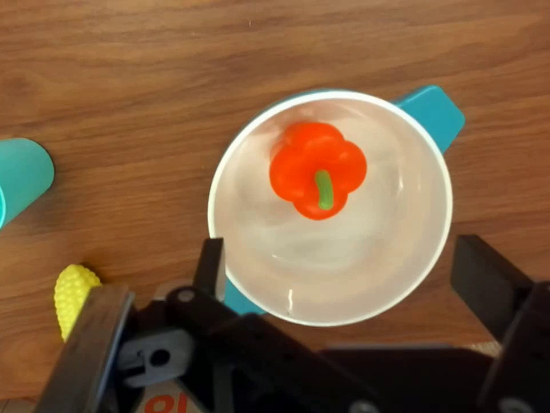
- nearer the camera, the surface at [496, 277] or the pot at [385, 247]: the surface at [496, 277]
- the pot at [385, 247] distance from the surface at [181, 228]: 0.140 m
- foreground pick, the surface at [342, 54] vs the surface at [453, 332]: the surface at [342, 54]
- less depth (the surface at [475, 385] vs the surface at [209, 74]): the surface at [475, 385]
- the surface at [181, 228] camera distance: 0.295 m
